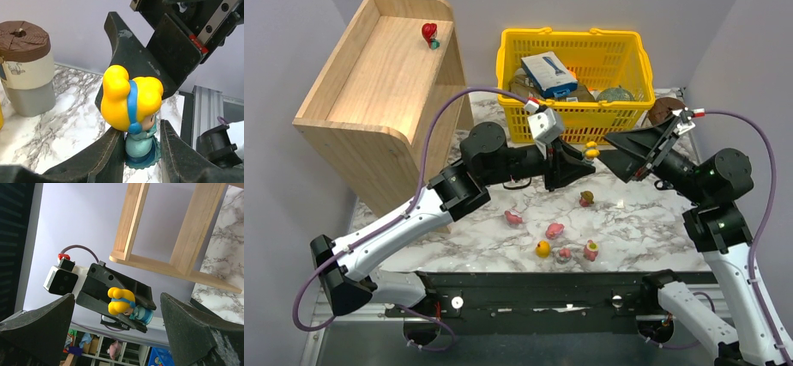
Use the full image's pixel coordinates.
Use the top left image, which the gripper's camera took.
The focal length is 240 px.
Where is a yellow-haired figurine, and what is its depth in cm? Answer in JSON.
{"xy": [133, 99], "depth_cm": 10.9}
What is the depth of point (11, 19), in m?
0.731
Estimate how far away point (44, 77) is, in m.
0.531
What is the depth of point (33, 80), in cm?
51.7
